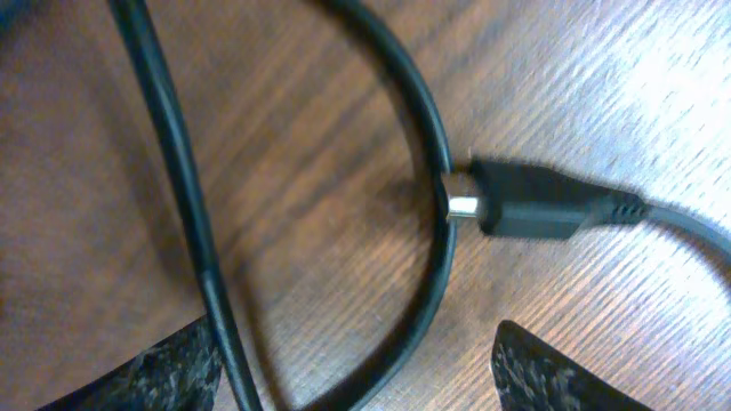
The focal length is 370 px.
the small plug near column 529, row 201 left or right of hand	Right.
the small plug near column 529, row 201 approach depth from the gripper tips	1 centimeter.
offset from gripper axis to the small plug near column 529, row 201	Go 4.0 cm right and 3.4 cm up.
